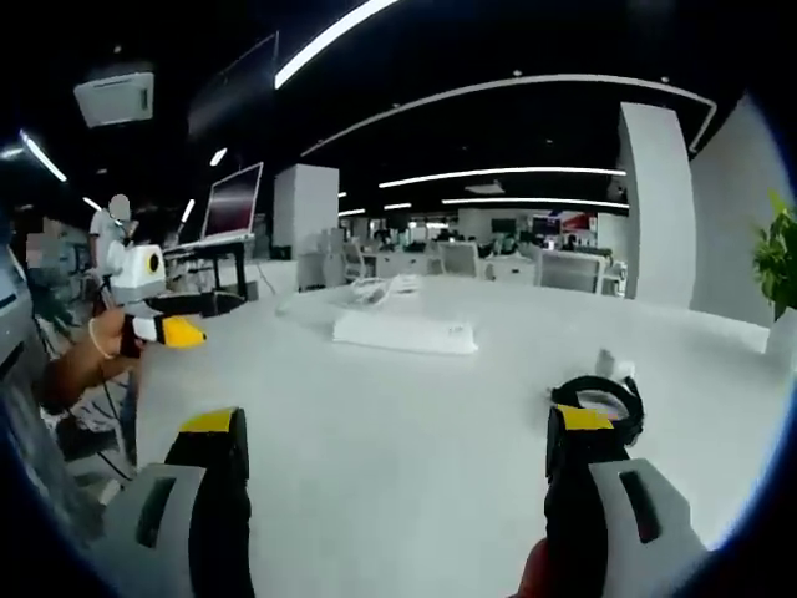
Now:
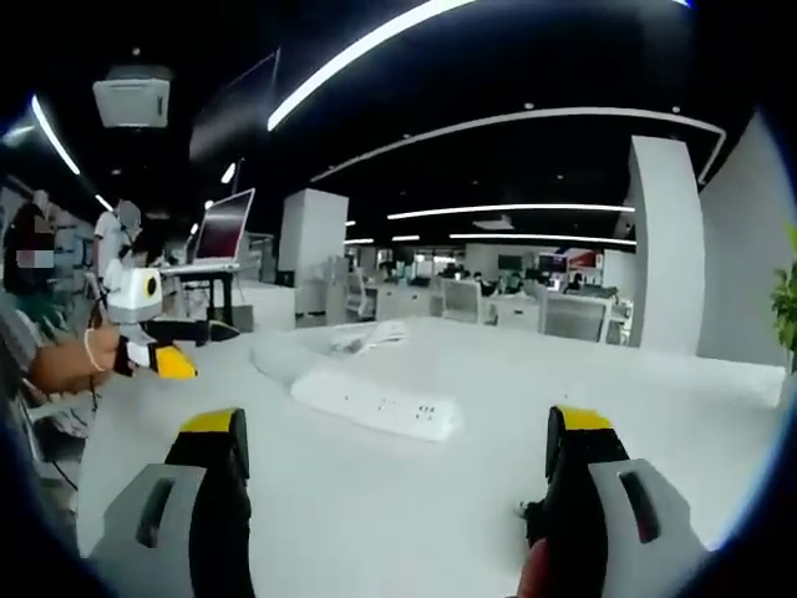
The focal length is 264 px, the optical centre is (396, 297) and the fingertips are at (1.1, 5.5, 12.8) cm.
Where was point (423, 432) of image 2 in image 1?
[453, 348]
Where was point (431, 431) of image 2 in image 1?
[460, 347]
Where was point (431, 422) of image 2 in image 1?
[460, 340]
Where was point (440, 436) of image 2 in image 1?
[468, 351]
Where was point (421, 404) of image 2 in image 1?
[450, 326]
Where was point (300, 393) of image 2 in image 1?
[341, 330]
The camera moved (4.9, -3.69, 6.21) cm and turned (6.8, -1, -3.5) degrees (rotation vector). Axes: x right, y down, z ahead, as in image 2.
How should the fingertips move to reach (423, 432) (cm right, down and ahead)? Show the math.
Same point in image 1: (453, 348)
Lens distortion: too large to triangulate
Depth ≈ 26.4 cm
Right of the camera ≈ 2.9 cm
Down from the camera ≈ 14.9 cm
Offset = (right, down, depth) - fingertips = (2.9, 14.9, 26.4) - (1.1, 5.5, 12.8) = (1.8, 9.4, 13.6) cm
Is that point where the fingertips would close? no
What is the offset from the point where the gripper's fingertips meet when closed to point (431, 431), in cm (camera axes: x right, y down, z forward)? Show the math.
Same point in image 1: (460, 347)
Lens distortion: too large to triangulate
Depth ≈ 26.4 cm
Right of the camera ≈ 3.8 cm
Down from the camera ≈ 14.9 cm
Offset = (right, down, depth) - fingertips = (3.8, 14.9, 26.4) - (1.1, 5.5, 12.8) = (2.7, 9.4, 13.6) cm
Is that point where the fingertips would close? no
